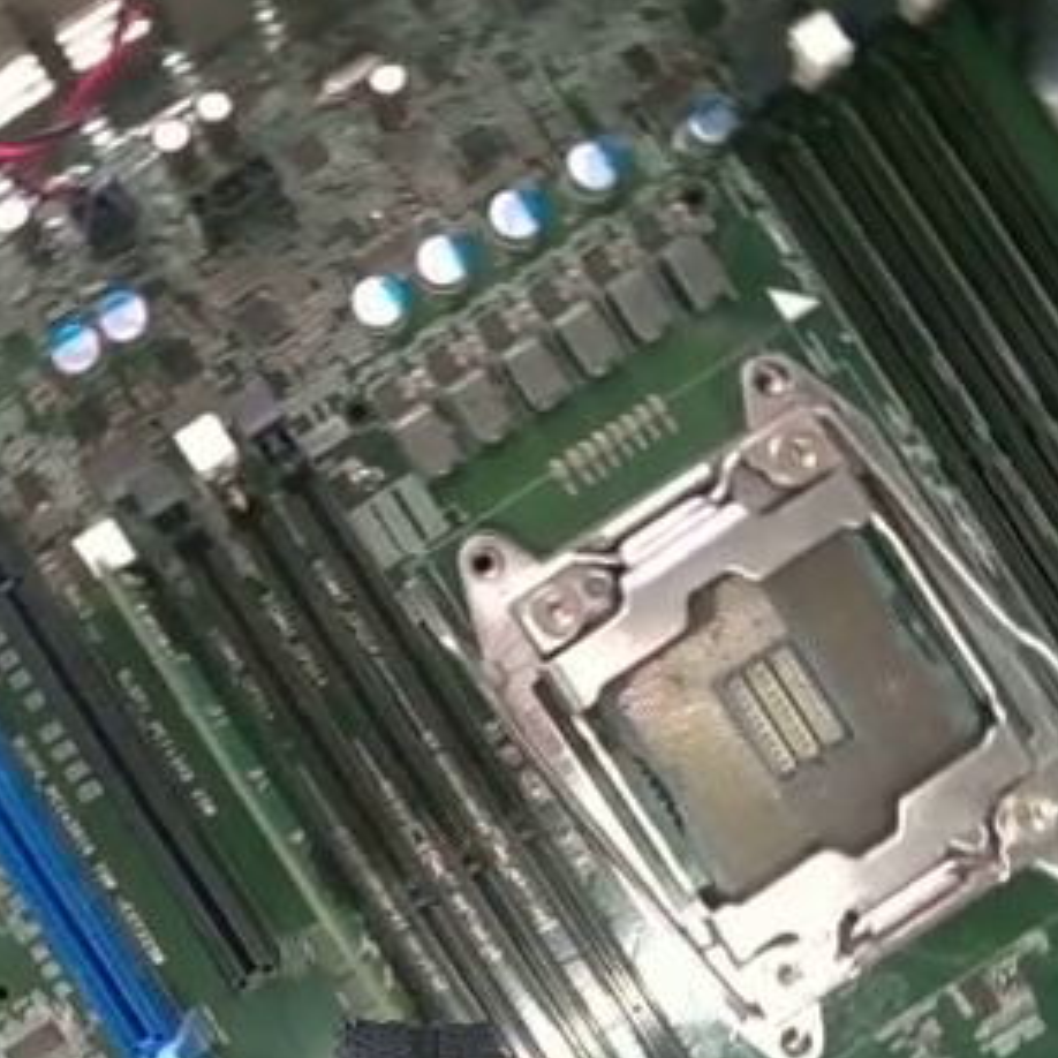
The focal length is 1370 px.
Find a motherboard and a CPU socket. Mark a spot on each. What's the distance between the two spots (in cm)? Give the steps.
Motherboard: at (568, 516), depth ≈ 23.1 cm
CPU socket: at (807, 731), depth ≈ 22.9 cm
Offset in the image plane ≈ 5.4 cm
Depth offset = 23.1 − 22.9 = 0.2 cm
Distance = √(offset in the image plane² + depth offset²) = √(5.4² + 0.2²) = 5.4 cm
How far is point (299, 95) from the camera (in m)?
0.232
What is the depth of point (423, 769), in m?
0.227
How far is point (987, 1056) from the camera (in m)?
0.229
